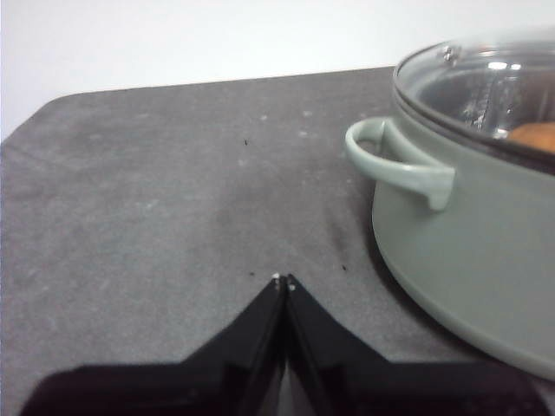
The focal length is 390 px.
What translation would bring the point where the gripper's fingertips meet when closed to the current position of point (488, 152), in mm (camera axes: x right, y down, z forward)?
(91, -52, 43)

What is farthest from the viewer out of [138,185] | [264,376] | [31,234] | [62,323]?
[138,185]

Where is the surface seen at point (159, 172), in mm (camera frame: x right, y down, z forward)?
(-145, -42, 461)

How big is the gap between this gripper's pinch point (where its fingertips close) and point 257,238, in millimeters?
219

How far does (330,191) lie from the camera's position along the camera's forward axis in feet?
1.33

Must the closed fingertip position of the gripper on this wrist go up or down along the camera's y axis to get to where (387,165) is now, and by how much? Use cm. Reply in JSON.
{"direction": "up", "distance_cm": 4.9}

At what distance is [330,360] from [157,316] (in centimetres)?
23.3

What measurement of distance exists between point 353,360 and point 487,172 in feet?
0.44

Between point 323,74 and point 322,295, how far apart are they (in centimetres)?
55.2

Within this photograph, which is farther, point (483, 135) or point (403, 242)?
point (403, 242)

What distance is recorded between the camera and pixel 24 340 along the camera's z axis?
0.896 feet

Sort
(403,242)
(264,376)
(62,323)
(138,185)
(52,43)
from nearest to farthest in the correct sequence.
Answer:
1. (264,376)
2. (403,242)
3. (62,323)
4. (138,185)
5. (52,43)

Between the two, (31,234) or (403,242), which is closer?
(403,242)

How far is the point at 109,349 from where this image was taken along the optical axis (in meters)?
0.26

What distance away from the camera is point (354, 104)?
1.992 ft

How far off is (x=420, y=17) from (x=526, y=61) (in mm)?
481

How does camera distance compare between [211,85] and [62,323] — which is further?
[211,85]

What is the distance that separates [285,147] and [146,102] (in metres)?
0.30

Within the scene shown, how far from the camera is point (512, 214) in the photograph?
0.579 ft

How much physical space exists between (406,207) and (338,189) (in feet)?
0.59

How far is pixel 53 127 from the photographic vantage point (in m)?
0.59

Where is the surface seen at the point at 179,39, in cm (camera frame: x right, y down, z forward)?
(-18.6, -30.0, 70.1)

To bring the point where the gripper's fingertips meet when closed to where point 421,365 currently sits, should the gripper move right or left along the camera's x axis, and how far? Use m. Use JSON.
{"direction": "right", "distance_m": 0.020}

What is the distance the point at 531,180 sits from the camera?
166 mm

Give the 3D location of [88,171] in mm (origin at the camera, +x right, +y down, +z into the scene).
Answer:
(-234, -45, 474)

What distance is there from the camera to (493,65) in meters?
0.31

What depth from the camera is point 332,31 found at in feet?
2.38
